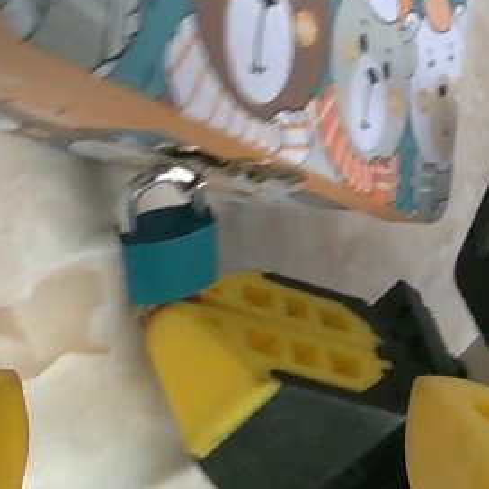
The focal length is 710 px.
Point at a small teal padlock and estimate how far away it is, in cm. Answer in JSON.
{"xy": [169, 243], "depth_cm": 17.7}
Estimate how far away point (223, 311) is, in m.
0.199
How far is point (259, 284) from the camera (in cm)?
21.6
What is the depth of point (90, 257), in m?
0.199
